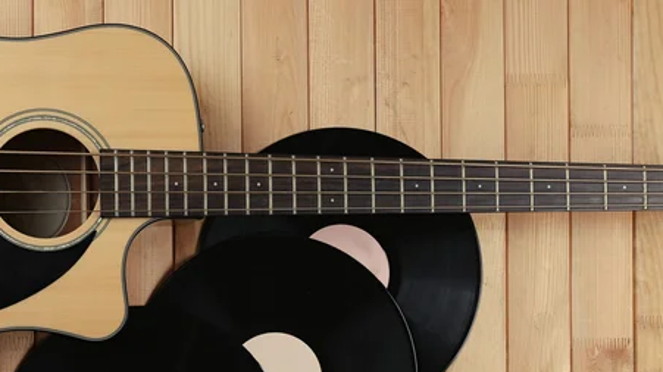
Width of the guitar soundhole located at (43, 183) please. I need it in mm. Number only.
101
Set the gripper width for the guitar neck located at (360, 186): how wide is it, in mm? Number only.
50
distance from camera to the guitar neck located at (360, 186), in mm? Number only.
1150
How far into the scene is the guitar soundhole located at (43, 183), counting from the camera, in mm? Number only.
1121
